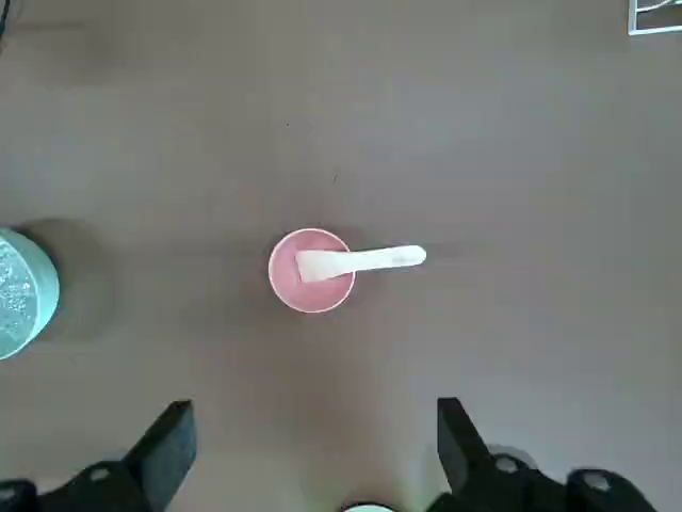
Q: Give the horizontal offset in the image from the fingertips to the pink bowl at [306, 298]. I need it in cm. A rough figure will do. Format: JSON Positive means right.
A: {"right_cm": -5}
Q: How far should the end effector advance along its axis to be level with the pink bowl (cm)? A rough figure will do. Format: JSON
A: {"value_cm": 44}
